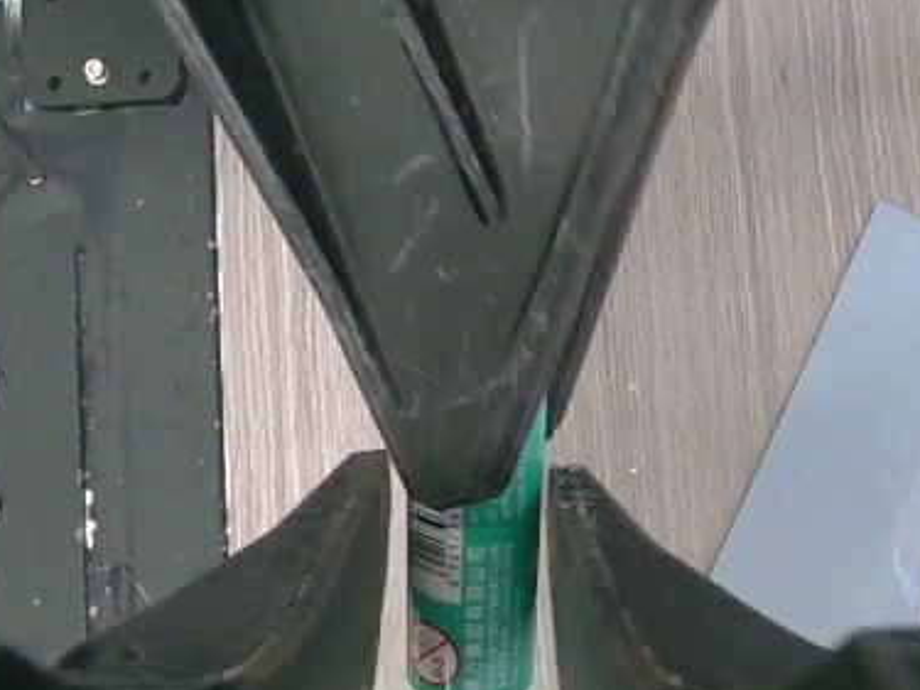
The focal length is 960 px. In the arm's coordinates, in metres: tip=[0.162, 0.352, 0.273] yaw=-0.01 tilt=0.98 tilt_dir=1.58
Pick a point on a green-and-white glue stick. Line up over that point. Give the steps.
Green-and-white glue stick: at (469, 553)
Where the gripper would land: (464, 485)
Offset right in the image ~ 0.002 m
Offset up in the image ~ -0.008 m
Image right, in the arm's axes = (cos(yaw), sin(yaw)) = (cos(-0.01), sin(-0.01)) = (1.000, -0.010)
Image up, in the arm's axes = (-sin(yaw), cos(yaw)) = (0.010, 1.000)
Move = offset right * image right + offset up * image up = 0.002 * (1.000, -0.010) + (-0.008) * (0.010, 1.000) = (0.002, -0.008) m
New position = tip + move = (0.162, 0.352) + (0.002, -0.008) = (0.164, 0.344) m
Length of the move = sqrt(0.002**2 + (-0.008)**2) = 0.008 m
Lined up already (within 0.02 m)? 0.008 < 0.02, so yes
